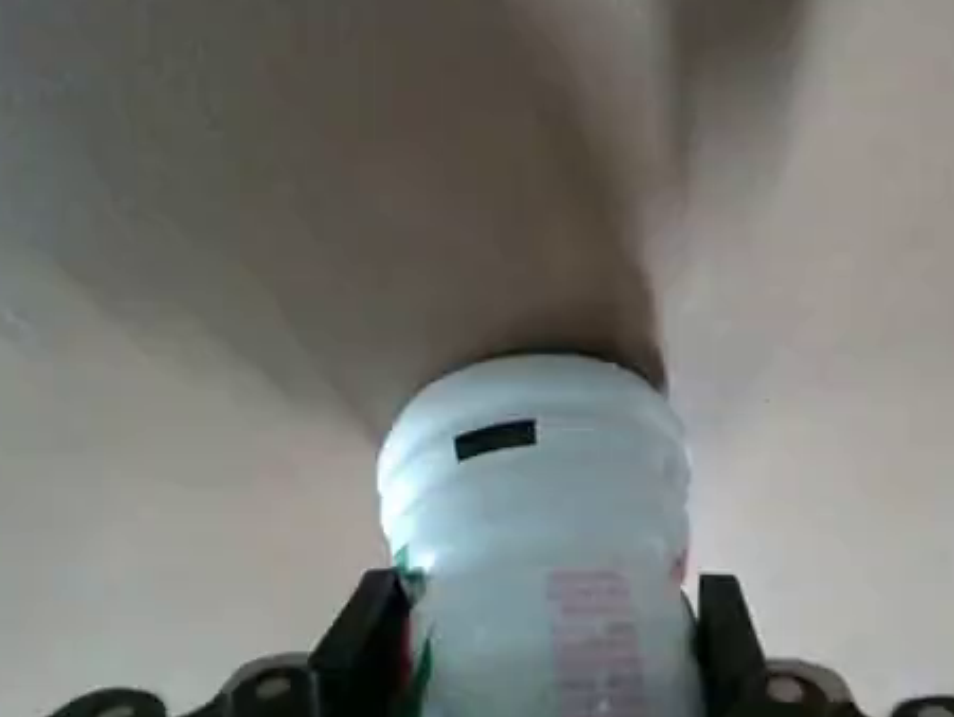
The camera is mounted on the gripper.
To get the white bottle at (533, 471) straight ahead of the gripper, up or down in its camera view?
=> up
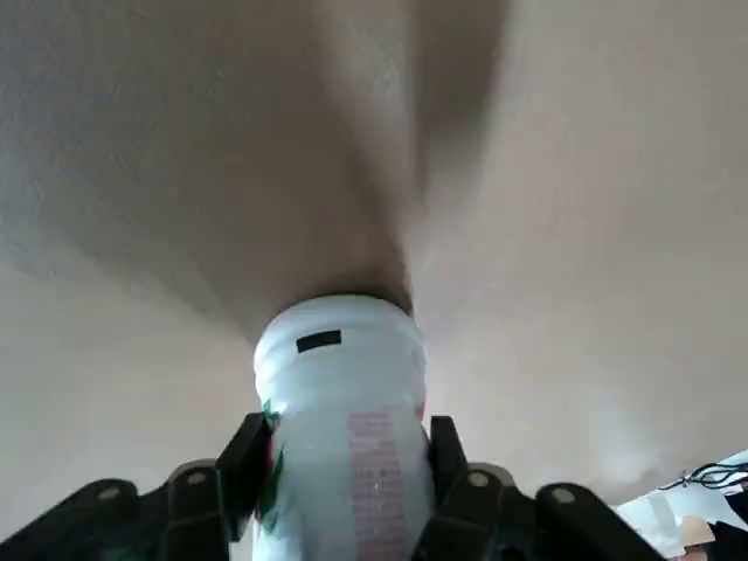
To get the white bottle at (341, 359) straight ahead of the gripper, up or down in its camera view?
=> up
